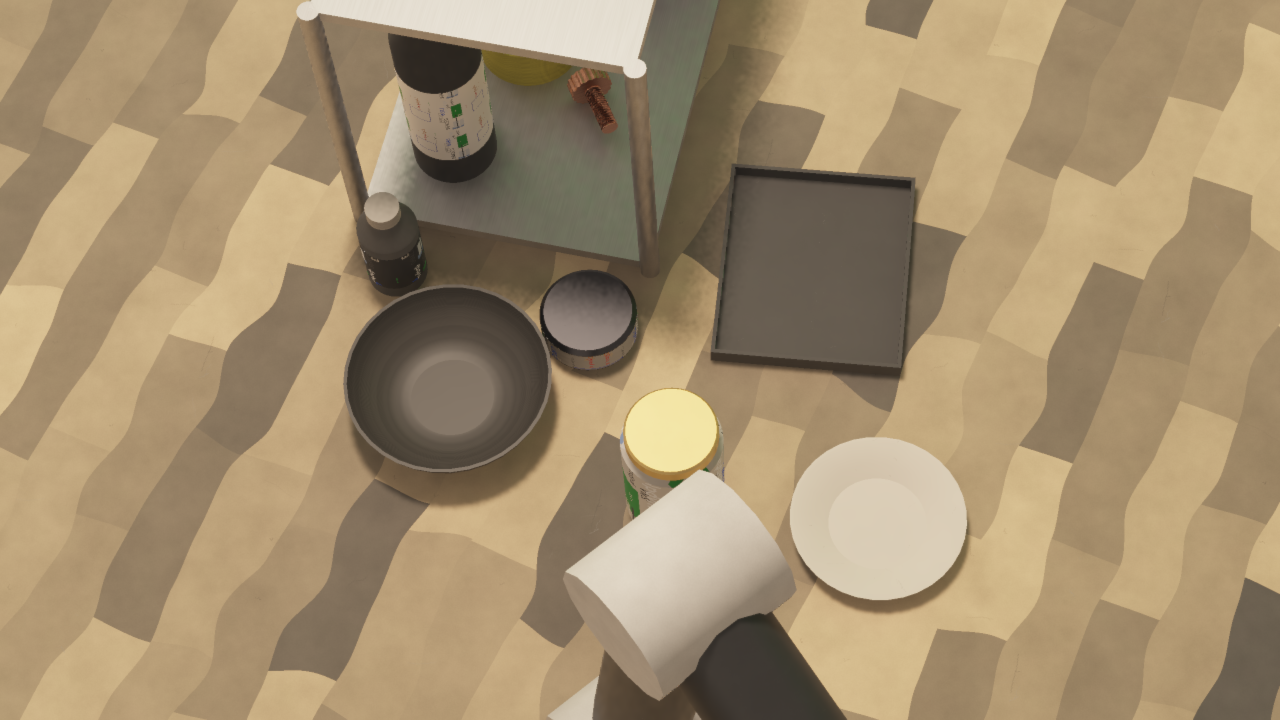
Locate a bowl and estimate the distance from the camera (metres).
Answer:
(447, 378), 2.275 metres

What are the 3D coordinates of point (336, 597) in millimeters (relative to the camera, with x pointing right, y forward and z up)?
(-255, 2192, -199)

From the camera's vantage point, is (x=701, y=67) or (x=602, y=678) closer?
(x=602, y=678)

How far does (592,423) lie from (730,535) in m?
0.682

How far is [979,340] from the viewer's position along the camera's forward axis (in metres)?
2.275

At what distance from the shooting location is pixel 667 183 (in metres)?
2.344

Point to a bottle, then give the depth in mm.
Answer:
[391,245], 2243 mm

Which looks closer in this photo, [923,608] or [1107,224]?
[923,608]

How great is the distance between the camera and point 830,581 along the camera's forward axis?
2.163 metres

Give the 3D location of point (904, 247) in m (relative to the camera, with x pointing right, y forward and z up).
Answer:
(0.234, 2.315, 0.100)

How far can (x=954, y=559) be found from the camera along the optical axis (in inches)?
85.31

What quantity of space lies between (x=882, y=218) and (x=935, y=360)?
0.146 m

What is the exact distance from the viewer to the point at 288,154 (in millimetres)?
2387

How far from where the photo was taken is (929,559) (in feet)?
7.134

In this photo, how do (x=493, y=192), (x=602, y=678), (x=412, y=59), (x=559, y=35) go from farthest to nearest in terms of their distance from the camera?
(x=493, y=192) > (x=412, y=59) > (x=559, y=35) > (x=602, y=678)

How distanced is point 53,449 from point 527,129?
510 mm

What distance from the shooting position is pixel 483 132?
2307 mm

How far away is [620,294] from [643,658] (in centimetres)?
73.9

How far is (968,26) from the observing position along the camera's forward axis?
2.419 meters
